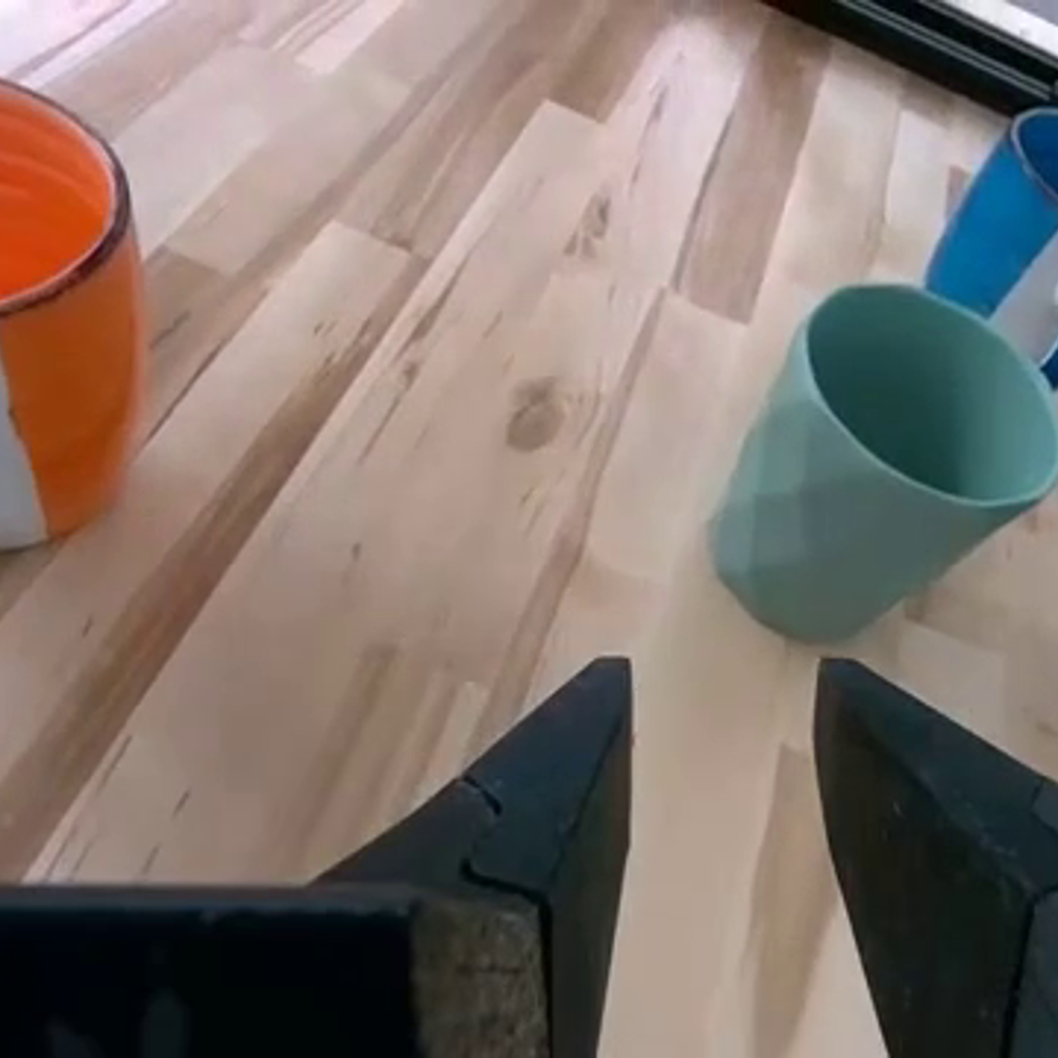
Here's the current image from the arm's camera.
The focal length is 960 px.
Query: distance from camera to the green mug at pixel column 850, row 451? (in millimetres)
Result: 262 mm
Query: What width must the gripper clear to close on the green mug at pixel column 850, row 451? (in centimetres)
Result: 7.8 cm
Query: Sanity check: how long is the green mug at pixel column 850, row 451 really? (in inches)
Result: 4.8 in
